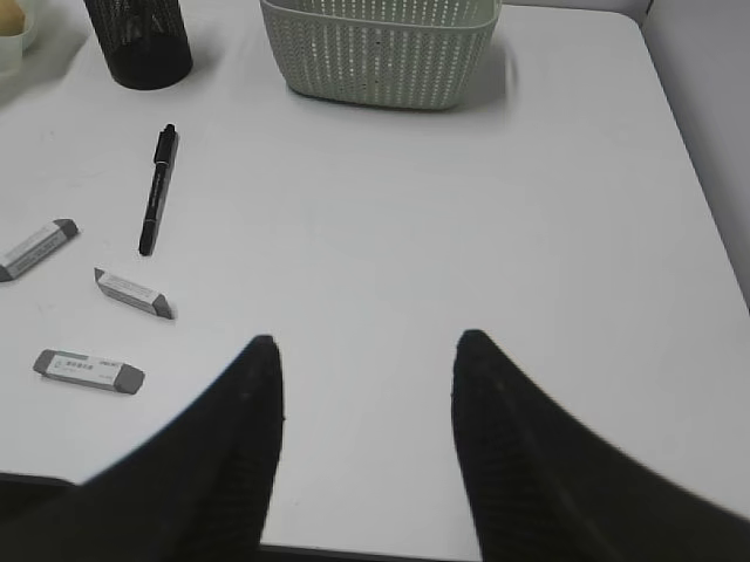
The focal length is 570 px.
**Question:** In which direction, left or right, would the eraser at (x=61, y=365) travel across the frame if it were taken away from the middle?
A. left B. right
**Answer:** A

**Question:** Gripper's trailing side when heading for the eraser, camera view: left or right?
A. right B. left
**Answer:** A

